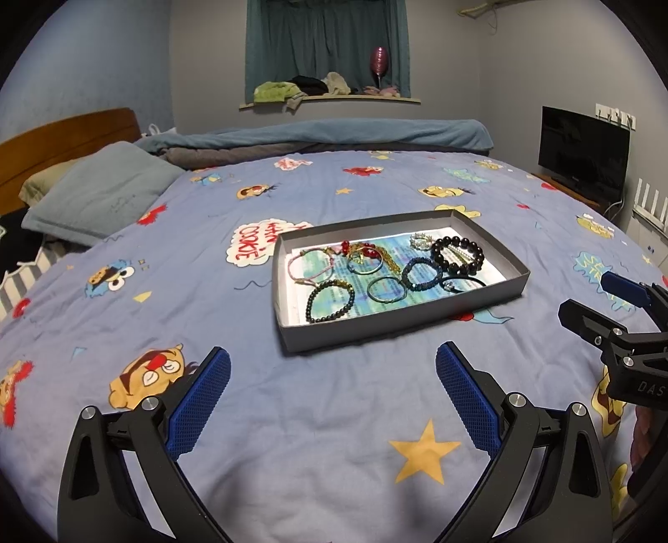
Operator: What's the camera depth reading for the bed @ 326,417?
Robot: Around 0.177m.
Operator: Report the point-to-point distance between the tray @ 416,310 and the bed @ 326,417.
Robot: Around 0.126m.
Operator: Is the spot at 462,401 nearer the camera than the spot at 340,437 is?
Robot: Yes.
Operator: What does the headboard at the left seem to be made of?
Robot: Brown wood.
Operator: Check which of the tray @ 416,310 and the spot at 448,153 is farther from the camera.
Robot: The spot at 448,153.
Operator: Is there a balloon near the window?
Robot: Yes, a shiny reddish one.
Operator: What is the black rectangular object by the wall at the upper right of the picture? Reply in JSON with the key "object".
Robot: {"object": "television"}
